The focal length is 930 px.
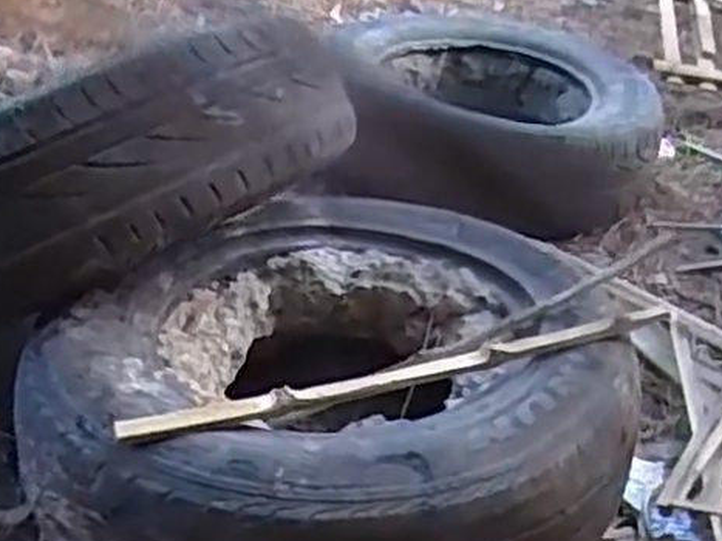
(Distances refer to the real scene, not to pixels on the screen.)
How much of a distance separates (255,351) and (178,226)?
0.29 m

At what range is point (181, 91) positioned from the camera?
0.92 meters

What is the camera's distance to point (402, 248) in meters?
1.14

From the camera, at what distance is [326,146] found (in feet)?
3.49

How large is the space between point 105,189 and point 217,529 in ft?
1.19

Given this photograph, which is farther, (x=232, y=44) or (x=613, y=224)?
(x=613, y=224)

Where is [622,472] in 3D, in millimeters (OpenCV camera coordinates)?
(236, 182, 828)

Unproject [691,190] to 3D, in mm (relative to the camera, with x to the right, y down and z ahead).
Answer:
(669, -161, 1818)

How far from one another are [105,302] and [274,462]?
1.016 feet

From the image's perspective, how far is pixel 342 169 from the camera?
166.7 cm

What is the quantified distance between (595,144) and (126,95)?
0.86m

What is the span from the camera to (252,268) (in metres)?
1.10

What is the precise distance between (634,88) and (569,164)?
30.5cm

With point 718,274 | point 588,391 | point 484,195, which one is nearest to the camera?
point 588,391

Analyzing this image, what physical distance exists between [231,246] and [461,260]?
0.27 meters

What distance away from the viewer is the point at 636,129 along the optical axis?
1526mm

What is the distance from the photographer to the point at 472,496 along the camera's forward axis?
2.323 ft

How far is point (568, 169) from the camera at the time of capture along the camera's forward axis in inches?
60.49

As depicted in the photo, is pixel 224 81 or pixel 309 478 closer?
pixel 309 478

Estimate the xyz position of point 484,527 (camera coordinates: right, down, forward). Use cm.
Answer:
(9.5, 19.6, 70.8)

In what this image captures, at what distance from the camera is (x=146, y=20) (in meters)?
2.17

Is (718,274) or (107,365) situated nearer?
(107,365)

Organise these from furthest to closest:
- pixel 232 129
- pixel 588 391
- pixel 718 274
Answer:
pixel 718 274 > pixel 232 129 > pixel 588 391
